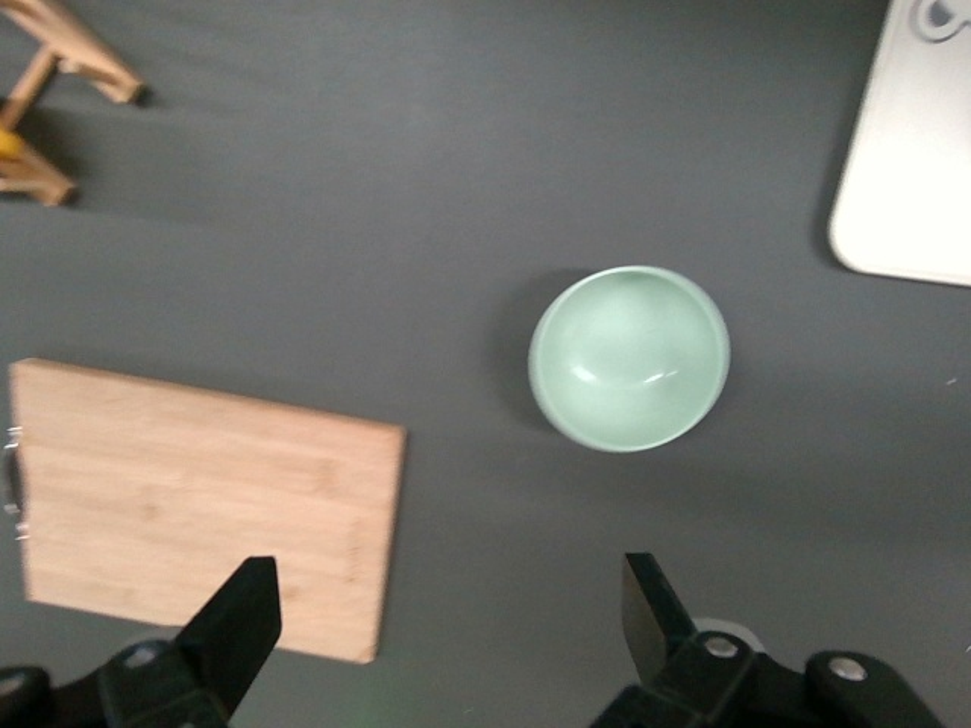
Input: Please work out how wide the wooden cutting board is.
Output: 330 mm.
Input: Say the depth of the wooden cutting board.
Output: 507 mm.
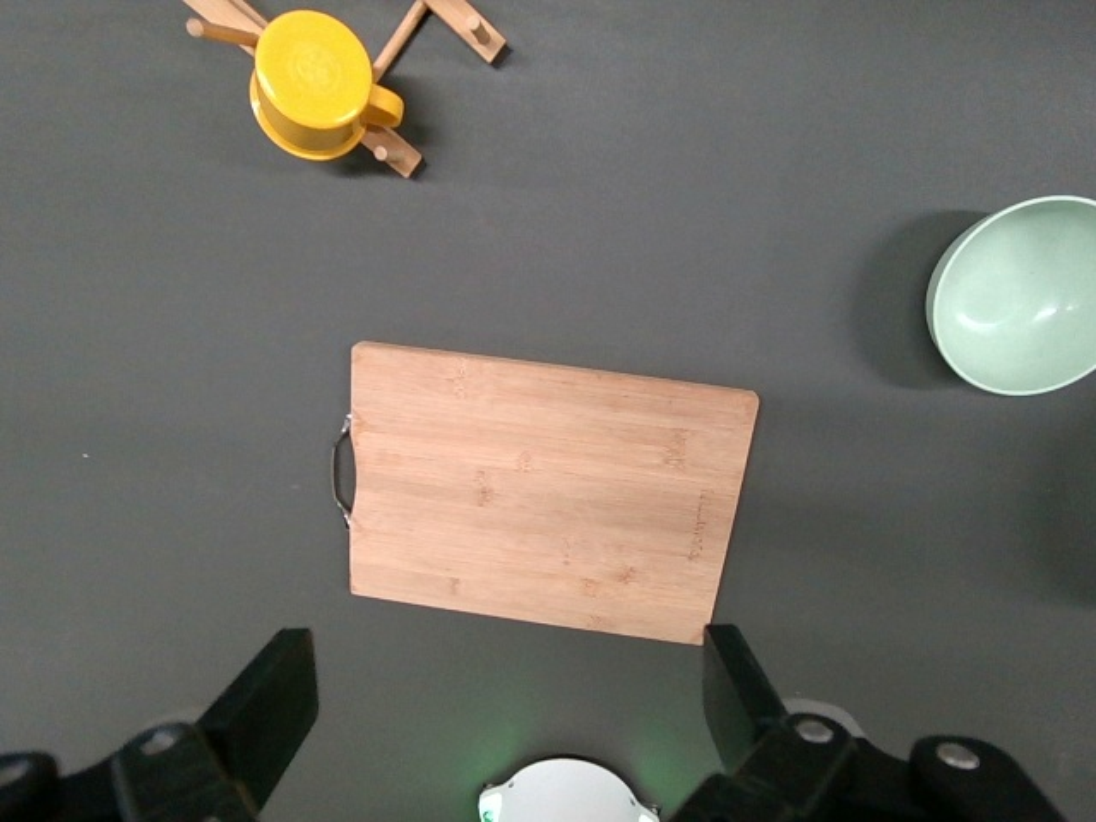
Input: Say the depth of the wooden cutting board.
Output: 563 mm.
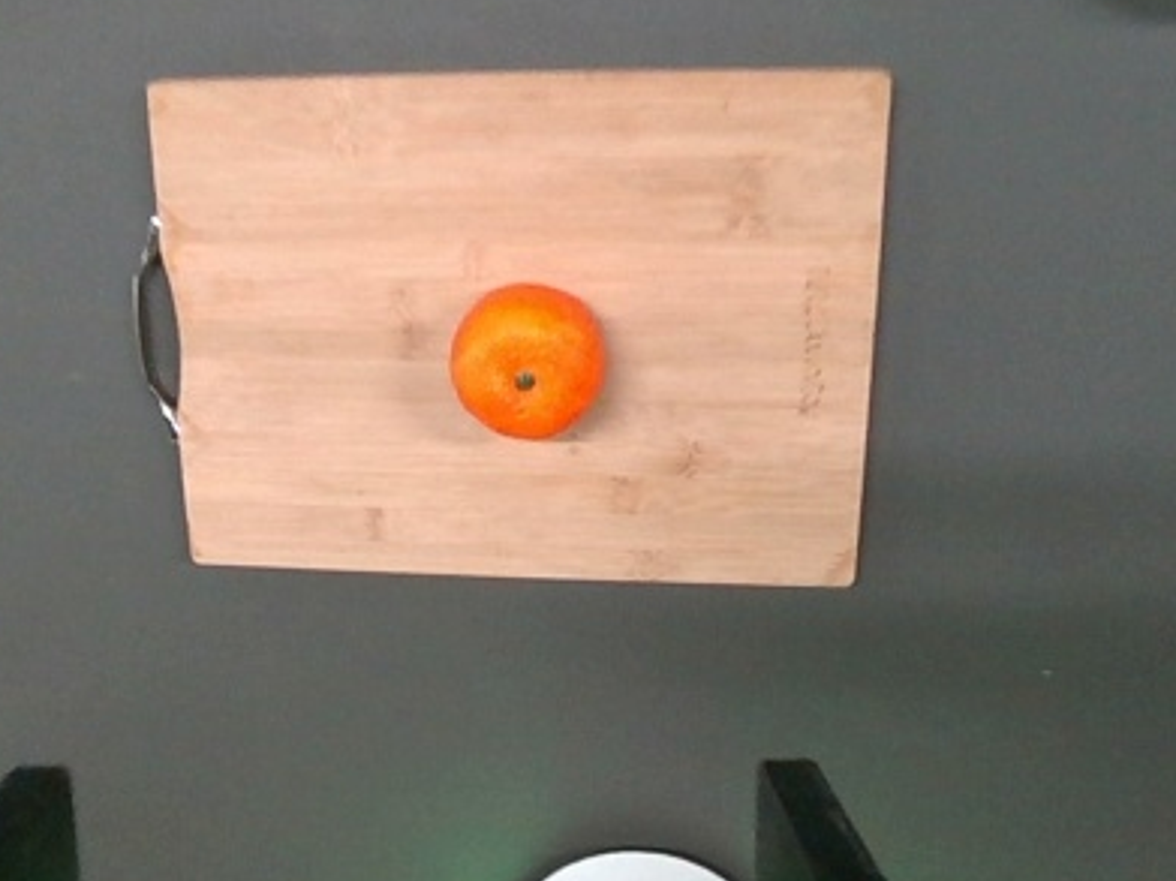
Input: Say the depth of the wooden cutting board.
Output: 535 mm.
